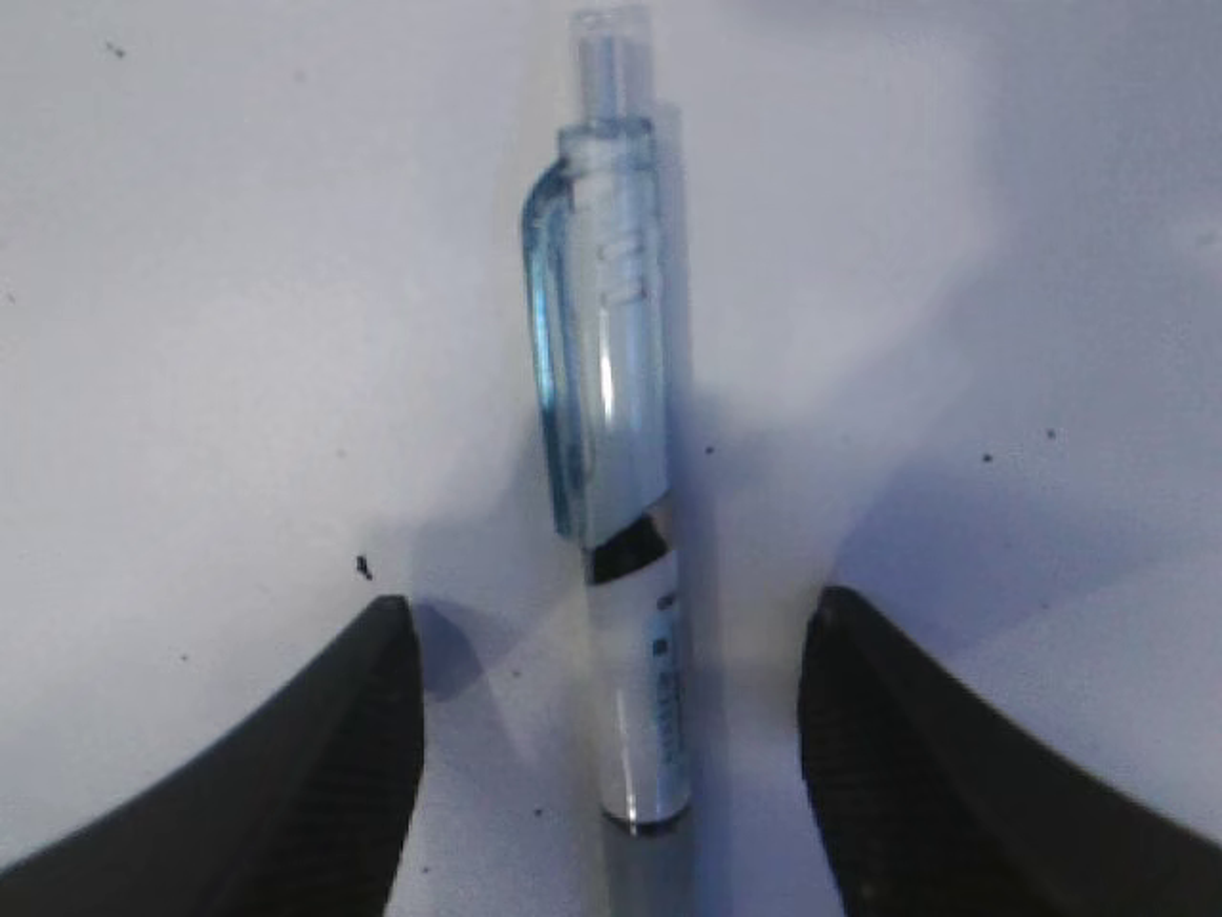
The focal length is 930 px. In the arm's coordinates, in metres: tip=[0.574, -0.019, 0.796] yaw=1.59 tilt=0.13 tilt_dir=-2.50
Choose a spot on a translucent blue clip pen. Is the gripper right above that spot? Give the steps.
Translucent blue clip pen: pixel (615, 440)
Where the gripper would land: (606, 619)
Gap right in the picture ≈ 0.001 m
Gap up in the picture ≈ 0.025 m
Picture right, in the arm's axes = (cos(yaw), sin(yaw)) = (cos(1.59), sin(1.59)) = (-0.019, 1.000)
Picture up, in the arm's axes = (-sin(yaw), cos(yaw)) = (-1.000, -0.019)
Move = gap right × picture right + gap up × picture up = 0.001 × (-0.019, 1.000) + 0.025 × (-1.000, -0.019) = (-0.025, 0.001) m
Target = tip + move = (0.574, -0.019) + (-0.025, 0.001) = (0.549, -0.018) m
Distance to move = √((-0.025)² + 0.001²) = 0.025 m
Lined up (within 0.02 m)? 0.025 ≥ 0.02, so no
